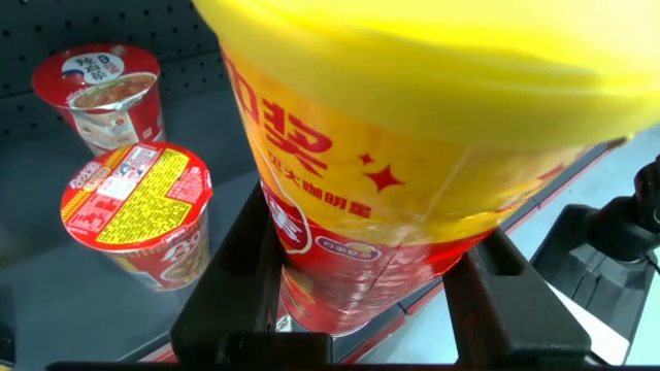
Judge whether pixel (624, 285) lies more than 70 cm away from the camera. no
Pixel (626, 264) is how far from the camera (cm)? approximately 50.3 cm
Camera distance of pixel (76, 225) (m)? approximately 0.205 m
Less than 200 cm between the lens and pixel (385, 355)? yes
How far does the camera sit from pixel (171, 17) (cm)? approximately 37.5 cm
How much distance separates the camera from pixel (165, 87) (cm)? approximately 41.8 cm
